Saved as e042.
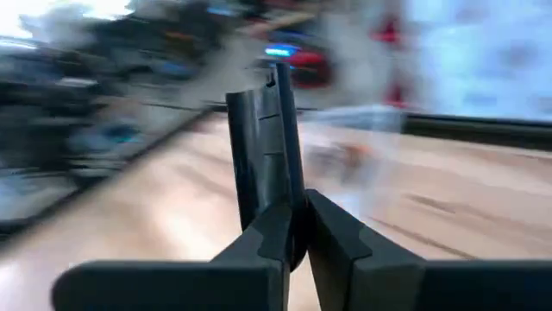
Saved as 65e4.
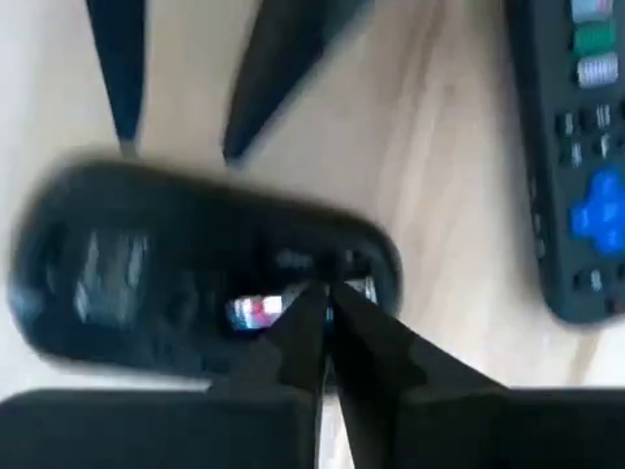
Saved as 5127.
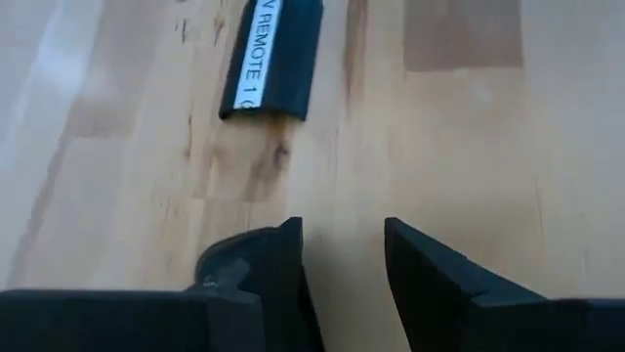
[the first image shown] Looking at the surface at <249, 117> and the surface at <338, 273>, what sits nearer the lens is the surface at <338, 273>.
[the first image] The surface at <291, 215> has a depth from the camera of eight centimetres.
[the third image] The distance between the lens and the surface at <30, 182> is eighteen centimetres.
